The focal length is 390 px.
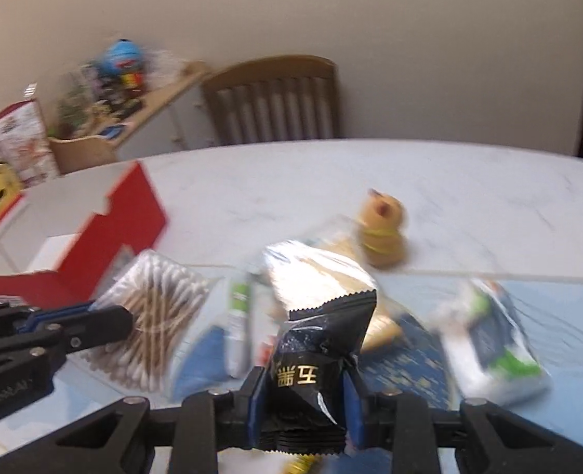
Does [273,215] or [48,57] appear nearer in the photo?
[273,215]

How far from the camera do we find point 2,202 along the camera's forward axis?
2.207 ft

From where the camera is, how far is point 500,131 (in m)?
1.151

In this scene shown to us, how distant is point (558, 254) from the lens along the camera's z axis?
355 mm

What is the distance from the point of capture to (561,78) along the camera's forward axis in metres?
0.960

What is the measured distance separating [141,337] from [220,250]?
281mm

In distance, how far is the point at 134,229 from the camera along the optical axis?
1.521 feet

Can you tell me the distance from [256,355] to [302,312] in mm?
199

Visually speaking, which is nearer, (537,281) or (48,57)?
(537,281)

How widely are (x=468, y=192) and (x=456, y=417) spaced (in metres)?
0.441

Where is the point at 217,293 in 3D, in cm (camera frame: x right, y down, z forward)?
(-8.0, 6.0, 41.1)

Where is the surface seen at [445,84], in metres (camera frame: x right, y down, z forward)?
(0.483, -0.505, 1.113)

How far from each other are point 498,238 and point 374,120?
37.64 inches

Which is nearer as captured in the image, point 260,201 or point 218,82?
point 260,201

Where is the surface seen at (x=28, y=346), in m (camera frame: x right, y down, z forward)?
(-0.109, 0.041, 0.128)

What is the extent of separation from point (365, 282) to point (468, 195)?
0.236 m

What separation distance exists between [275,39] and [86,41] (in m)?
0.653

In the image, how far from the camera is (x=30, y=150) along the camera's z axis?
28.77 inches

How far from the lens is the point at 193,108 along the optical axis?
3.835ft

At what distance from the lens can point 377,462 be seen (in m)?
0.240

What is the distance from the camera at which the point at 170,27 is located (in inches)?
45.99

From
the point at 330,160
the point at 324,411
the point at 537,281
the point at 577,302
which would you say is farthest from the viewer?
the point at 330,160

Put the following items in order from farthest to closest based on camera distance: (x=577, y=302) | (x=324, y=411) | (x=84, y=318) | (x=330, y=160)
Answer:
(x=330, y=160) → (x=577, y=302) → (x=84, y=318) → (x=324, y=411)
